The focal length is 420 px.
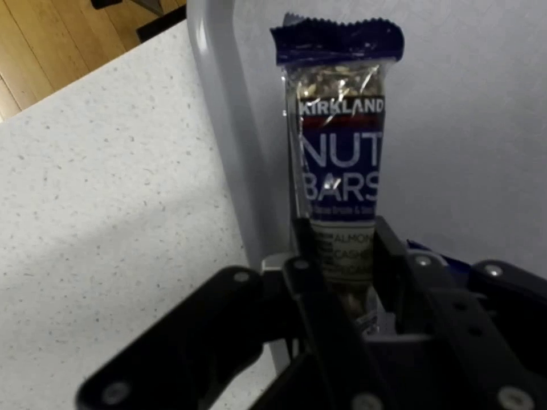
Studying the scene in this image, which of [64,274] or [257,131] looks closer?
[257,131]

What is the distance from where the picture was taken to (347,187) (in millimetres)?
145

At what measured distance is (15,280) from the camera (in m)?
0.271

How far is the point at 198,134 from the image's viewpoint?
236 mm

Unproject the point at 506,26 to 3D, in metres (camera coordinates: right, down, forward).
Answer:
(0.115, -0.088, 0.207)

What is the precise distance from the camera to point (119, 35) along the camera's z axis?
1058 mm

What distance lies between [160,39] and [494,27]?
0.562ft

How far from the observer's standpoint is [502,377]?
0.075 meters

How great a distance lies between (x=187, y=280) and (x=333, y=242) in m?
0.138

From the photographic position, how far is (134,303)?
0.880 feet

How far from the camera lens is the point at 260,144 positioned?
231 mm

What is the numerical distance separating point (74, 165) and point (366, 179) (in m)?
0.184

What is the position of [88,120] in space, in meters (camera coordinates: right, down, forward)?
(-0.108, -0.049, 0.239)

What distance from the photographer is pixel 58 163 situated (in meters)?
0.247

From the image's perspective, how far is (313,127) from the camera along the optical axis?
140 mm

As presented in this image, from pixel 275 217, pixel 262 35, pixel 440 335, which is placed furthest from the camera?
pixel 275 217

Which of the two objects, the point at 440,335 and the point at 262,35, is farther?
the point at 262,35

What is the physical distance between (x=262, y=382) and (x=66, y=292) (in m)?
0.142

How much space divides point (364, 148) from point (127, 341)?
0.713 ft

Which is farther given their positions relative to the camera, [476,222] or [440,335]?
[476,222]

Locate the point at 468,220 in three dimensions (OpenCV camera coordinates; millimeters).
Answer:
(108, 8, 234)

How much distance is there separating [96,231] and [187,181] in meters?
0.068

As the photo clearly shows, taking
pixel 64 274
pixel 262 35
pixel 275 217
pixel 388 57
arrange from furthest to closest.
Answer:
1. pixel 64 274
2. pixel 275 217
3. pixel 262 35
4. pixel 388 57
